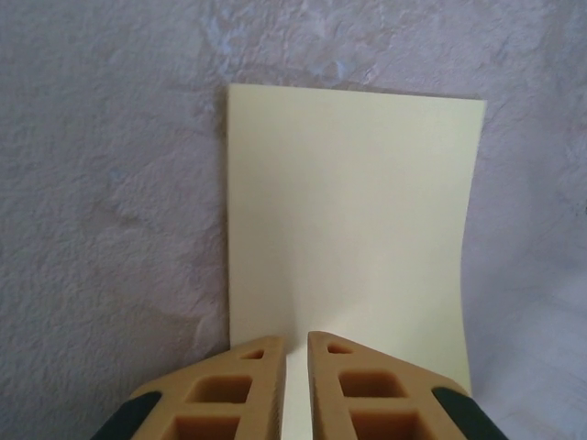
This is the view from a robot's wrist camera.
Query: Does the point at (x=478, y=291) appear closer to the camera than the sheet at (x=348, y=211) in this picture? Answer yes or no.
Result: No.
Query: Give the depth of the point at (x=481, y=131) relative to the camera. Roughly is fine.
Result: 13 centimetres.
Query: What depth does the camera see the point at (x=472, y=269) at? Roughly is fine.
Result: 15 centimetres.
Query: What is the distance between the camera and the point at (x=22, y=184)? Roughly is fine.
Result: 5 centimetres.
